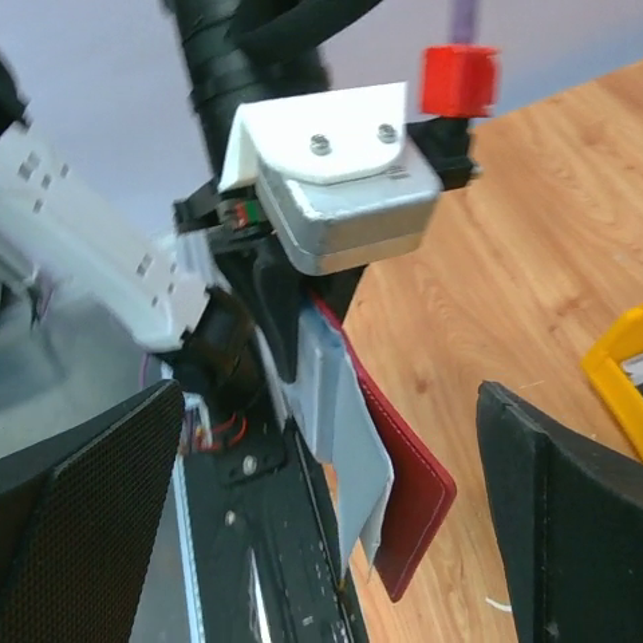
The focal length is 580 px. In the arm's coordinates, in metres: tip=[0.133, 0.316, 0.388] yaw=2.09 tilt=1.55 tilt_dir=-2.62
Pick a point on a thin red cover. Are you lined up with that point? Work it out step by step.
Thin red cover: pixel (422, 494)
Going straight down, the gripper lands at: (396, 524)
Offset right in the image ≈ 0.013 m
Offset up in the image ≈ 0.003 m
Image right, in the arm's axes = (cos(yaw), sin(yaw)) = (cos(2.09), sin(2.09)) = (-0.496, 0.868)
Image up, in the arm's axes = (-sin(yaw), cos(yaw)) = (-0.868, -0.496)
Move = offset right * image right + offset up * image up = 0.013 * (-0.496, 0.868) + 0.003 * (-0.868, -0.496) = (-0.009, 0.010) m
New position = tip + move = (0.133, 0.316) + (-0.009, 0.010) = (0.124, 0.326) m
Distance to move = sqrt((-0.009)^2 + 0.010^2) = 0.013 m
Lined up (within 0.02 m)? 0.013 < 0.02, so yes
